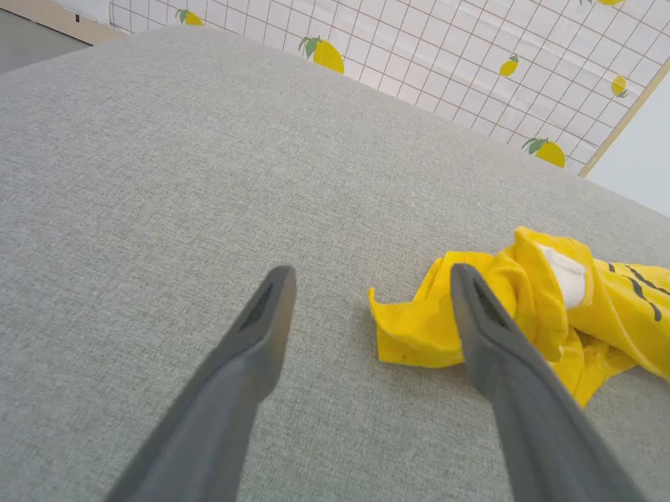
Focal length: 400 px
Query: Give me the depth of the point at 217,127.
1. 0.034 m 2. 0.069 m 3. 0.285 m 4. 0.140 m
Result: 3
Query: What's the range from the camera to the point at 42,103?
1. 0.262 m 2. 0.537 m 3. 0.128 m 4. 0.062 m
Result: 1
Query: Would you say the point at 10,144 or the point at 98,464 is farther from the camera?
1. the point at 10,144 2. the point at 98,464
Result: 1
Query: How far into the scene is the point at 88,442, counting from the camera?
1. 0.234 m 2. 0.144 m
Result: 2
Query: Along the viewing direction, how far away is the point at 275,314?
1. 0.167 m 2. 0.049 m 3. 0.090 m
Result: 3
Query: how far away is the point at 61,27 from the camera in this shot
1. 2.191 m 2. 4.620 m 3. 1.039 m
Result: 3
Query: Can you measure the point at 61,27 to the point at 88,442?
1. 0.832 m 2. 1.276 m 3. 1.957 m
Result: 2
